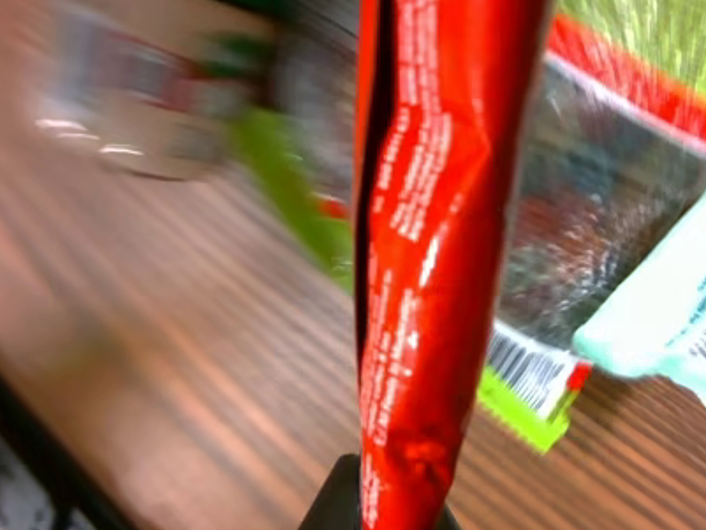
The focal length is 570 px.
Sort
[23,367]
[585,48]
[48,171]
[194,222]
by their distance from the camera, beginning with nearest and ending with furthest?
1. [585,48]
2. [194,222]
3. [48,171]
4. [23,367]

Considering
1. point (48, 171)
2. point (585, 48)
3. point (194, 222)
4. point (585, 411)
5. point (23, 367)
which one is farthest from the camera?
point (23, 367)

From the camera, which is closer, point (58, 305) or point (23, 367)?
point (58, 305)

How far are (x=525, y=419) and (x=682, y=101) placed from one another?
3.57 inches

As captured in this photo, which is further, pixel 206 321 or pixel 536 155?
pixel 206 321

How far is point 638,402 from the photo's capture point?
15.7 cm

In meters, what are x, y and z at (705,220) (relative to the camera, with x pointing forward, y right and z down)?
(0.120, 0.077, -0.010)

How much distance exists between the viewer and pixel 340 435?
22.3cm

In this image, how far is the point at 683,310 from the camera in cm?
12.3

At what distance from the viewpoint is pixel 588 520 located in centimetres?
17.1

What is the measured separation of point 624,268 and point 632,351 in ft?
0.065

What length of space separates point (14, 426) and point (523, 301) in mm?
339

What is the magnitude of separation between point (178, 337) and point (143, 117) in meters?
0.124

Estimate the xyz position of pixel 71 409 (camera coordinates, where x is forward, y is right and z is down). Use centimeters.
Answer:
(33.3, -16.1, 8.3)

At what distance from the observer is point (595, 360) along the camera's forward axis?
0.448 ft

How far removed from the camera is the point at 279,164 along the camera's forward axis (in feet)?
0.563

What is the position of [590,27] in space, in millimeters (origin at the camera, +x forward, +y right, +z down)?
(126, 54, -54)

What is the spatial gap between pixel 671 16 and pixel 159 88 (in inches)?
5.22

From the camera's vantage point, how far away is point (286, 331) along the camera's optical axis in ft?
0.751

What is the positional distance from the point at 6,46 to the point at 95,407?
19.5 cm

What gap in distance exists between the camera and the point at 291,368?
0.760ft

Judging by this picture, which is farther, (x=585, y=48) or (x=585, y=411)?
(x=585, y=411)

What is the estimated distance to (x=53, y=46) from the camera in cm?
16.8
